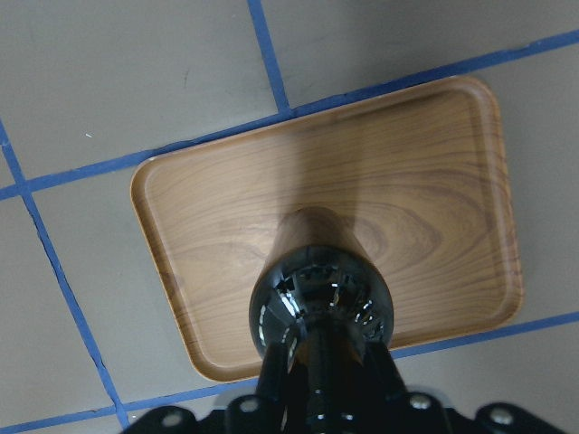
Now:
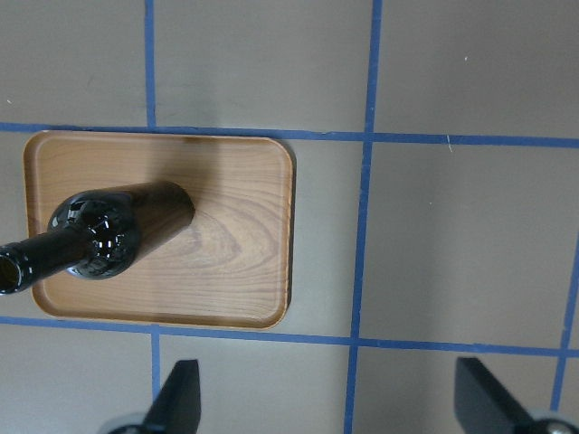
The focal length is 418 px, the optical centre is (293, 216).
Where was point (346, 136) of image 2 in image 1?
[560, 41]
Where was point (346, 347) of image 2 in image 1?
out of view
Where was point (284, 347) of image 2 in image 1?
[522, 340]
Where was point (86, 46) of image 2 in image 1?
[170, 30]
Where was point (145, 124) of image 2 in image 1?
[275, 110]
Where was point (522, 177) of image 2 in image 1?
out of view
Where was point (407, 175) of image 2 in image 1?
out of view
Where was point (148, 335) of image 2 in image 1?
hidden
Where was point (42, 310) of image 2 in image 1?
[208, 378]
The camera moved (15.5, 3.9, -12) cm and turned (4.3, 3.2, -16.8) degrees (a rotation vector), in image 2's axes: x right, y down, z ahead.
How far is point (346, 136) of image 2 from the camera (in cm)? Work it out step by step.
Same point in image 1: (560, 41)
Lens distortion: small
Corrected for the turn = (560, 41) rotated by (-4.3, -3.2, 16.8) degrees = (556, 157)
Disparity in x = 556 − 346 = 210 px
Pixels from centre = 556 − 293 = 263 px
Depth = (focal length × move right − pixels from centre × move ahead) ÷ disparity = (418 × 15.5 − 263 × (-12)) ÷ 210 = (6479 − (-3156)) ÷ 210 = 9635 ÷ 210 = 45.9 cm
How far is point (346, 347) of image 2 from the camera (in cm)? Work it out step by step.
Same point in image 1: out of view, so can't triangulate
Estimated depth ≈ 49.8 cm
